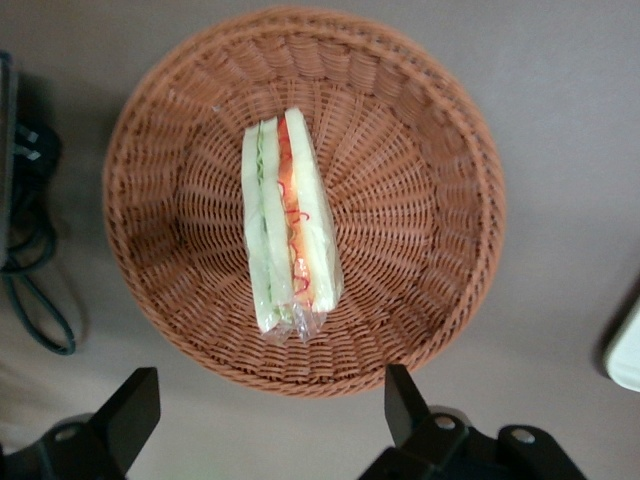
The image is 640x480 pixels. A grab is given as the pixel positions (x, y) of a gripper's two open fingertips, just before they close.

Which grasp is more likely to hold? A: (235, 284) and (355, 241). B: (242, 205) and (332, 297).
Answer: A

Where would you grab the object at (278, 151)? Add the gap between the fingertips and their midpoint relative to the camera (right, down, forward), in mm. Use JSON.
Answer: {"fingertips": [[225, 253], [352, 239]], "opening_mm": 81, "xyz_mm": [-22, 1, 241]}

